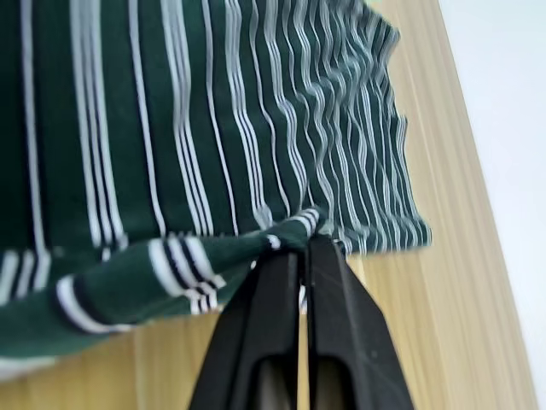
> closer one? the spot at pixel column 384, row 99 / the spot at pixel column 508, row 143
The spot at pixel column 384, row 99.
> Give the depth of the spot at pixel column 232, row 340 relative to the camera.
6.0 centimeters.
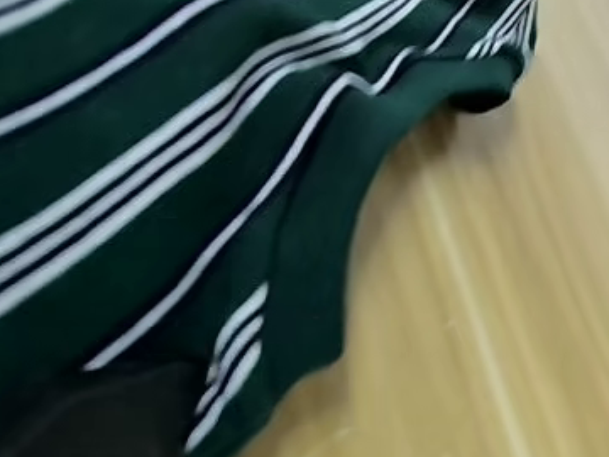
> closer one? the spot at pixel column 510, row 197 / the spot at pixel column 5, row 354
The spot at pixel column 5, row 354.
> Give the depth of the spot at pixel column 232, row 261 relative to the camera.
9.7 centimeters.
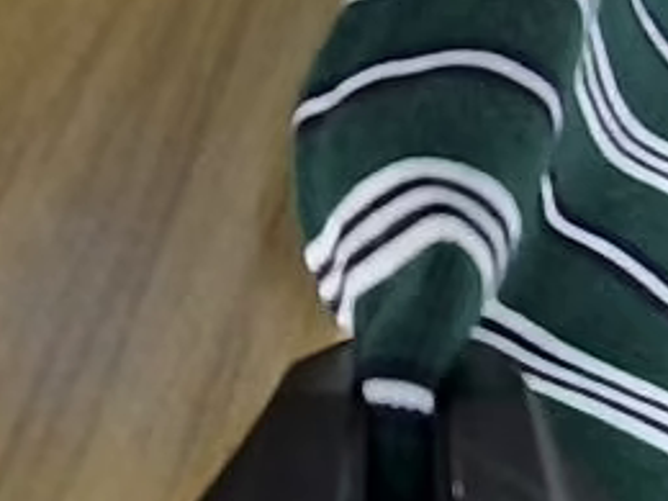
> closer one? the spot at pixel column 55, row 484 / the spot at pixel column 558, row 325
The spot at pixel column 55, row 484.
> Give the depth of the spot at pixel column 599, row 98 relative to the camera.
13.6 centimeters.
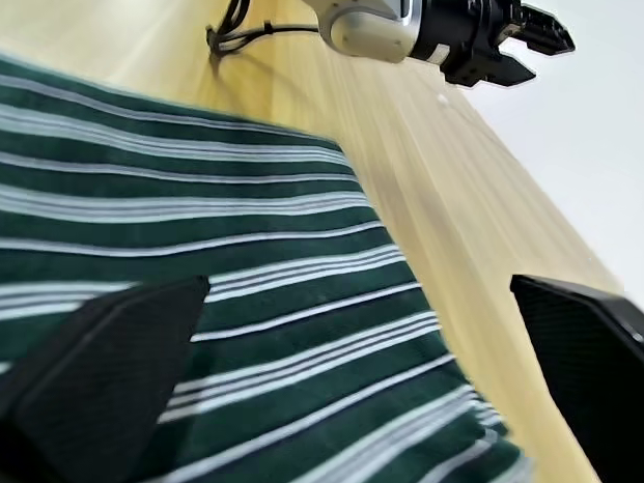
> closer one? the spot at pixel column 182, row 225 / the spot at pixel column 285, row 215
The spot at pixel column 182, row 225.
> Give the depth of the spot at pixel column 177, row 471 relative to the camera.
10.0 centimeters.
